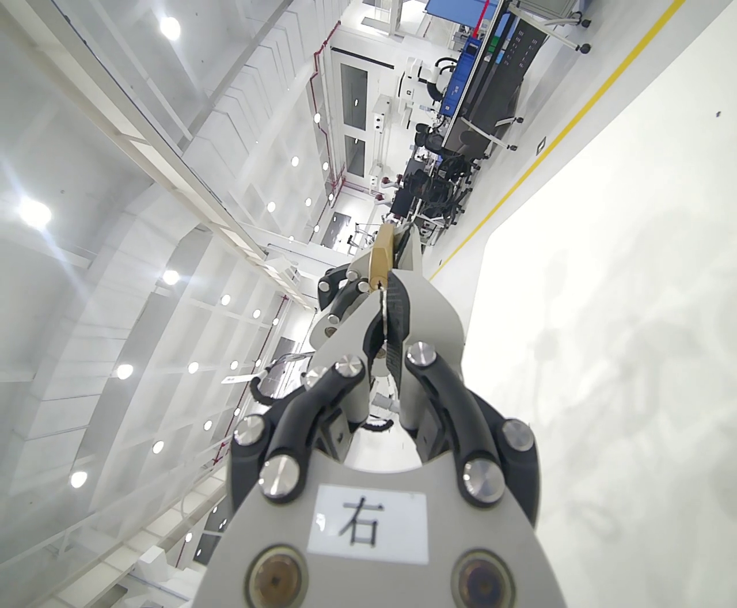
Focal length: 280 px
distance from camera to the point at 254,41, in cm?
412.0
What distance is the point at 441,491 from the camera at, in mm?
63
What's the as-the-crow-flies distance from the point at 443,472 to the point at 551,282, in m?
0.393
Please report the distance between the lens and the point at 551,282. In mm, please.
381
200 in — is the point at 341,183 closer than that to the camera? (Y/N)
N
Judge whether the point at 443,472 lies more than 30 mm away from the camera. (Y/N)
Y
